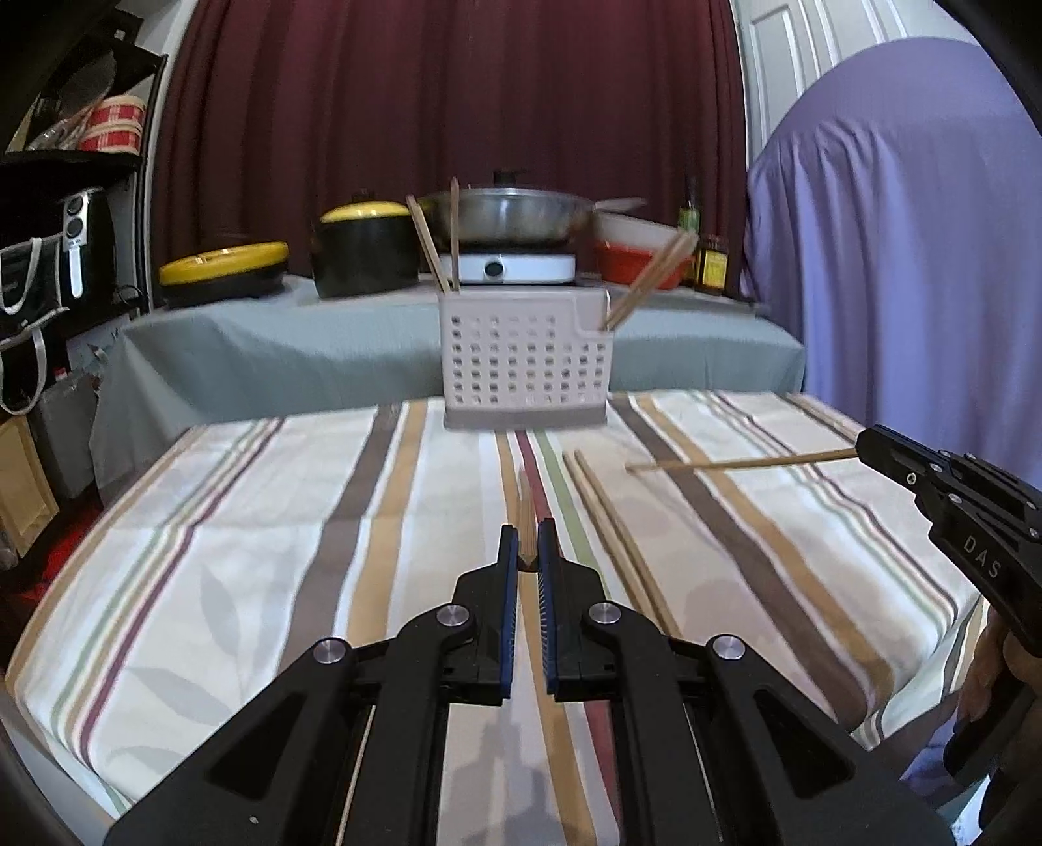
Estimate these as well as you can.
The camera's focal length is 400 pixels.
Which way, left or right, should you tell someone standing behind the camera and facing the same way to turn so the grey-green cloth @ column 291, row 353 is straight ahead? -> Left
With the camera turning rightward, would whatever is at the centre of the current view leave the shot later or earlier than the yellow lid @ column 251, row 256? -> Later
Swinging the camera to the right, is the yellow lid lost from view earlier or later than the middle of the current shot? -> Earlier
